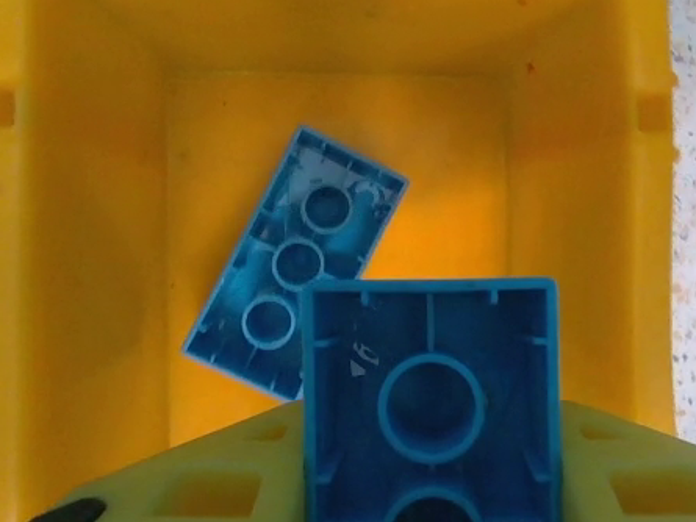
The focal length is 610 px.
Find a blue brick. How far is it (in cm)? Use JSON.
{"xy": [434, 422], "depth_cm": 7.8}
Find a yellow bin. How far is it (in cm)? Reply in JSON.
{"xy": [157, 42], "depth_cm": 13.8}
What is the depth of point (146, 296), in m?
0.149
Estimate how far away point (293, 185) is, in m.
0.155
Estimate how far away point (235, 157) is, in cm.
17.3
